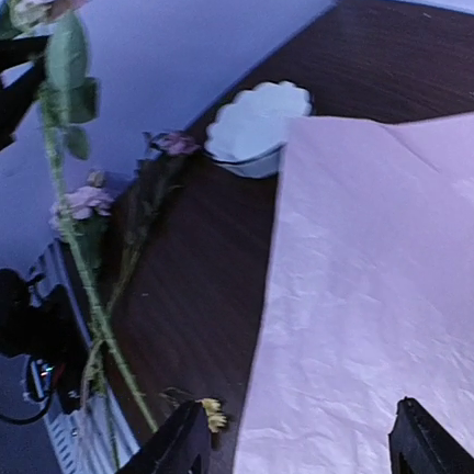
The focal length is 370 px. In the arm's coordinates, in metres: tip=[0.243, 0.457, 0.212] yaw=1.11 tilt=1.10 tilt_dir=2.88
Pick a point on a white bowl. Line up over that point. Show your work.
White bowl: at (247, 132)
Where the gripper would land: (396, 440)
Error right in the image ≈ -0.131 m
Error up in the image ≈ 0.367 m
Image right, in the arm's axes = (cos(yaw), sin(yaw)) = (cos(1.11), sin(1.11)) = (0.445, 0.896)
Image up, in the arm's axes = (-sin(yaw), cos(yaw)) = (-0.896, 0.445)
Move = error right × image right + error up × image up = -0.131 × (0.445, 0.896) + 0.367 × (-0.896, 0.445) = (-0.387, 0.046) m
Goal = tip + move = (0.243, 0.457) + (-0.387, 0.046) = (-0.144, 0.503) m
Length of the move = √((-0.387)² + 0.046²) = 0.390 m
Lined up before the move (within 0.02 m)? 0.390 ≥ 0.02, so no
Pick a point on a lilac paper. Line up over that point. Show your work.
Lilac paper: at (410, 225)
Where the gripper would land: (396, 440)
Error right in the image ≈ 0.038 m
Error up in the image ≈ 0.178 m
Image right, in the arm's axes = (cos(yaw), sin(yaw)) = (cos(1.11), sin(1.11)) = (0.445, 0.896)
Image up, in the arm's axes = (-sin(yaw), cos(yaw)) = (-0.896, 0.445)
Move = error right × image right + error up × image up = 0.038 × (0.445, 0.896) + 0.178 × (-0.896, 0.445) = (-0.143, 0.113) m
Goal = tip + move = (0.243, 0.457) + (-0.143, 0.113) = (0.100, 0.570) m
Length of the move = √((-0.143)² + 0.113²) = 0.182 m
Lined up before the move (within 0.02 m)? 0.182 ≥ 0.02, so no
